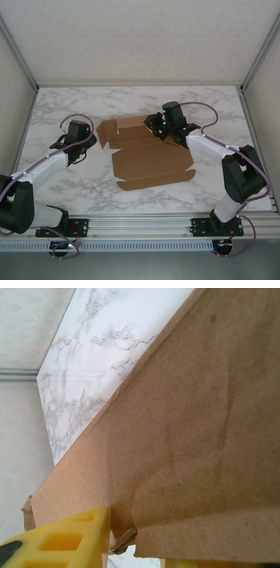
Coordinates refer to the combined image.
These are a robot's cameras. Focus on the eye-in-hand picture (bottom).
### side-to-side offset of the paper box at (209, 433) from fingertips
Right: 1.8 cm.

